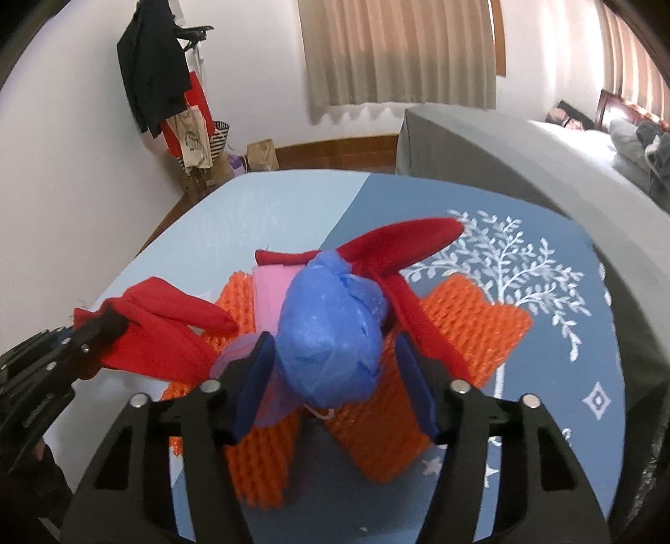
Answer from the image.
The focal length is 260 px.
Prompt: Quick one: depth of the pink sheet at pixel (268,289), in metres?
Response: It's 0.161 metres away.

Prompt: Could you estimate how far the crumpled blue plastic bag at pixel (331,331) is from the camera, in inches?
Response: About 3.8 inches.

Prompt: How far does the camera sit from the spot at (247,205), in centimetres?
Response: Its depth is about 34.0 centimetres.

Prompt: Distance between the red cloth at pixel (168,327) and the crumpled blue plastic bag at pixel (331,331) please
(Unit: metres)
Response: Around 0.102 metres.

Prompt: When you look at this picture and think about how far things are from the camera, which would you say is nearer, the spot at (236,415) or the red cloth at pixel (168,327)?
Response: The spot at (236,415), I think.

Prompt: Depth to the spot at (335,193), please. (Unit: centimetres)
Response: The camera is 32.7 centimetres from the spot at (335,193).

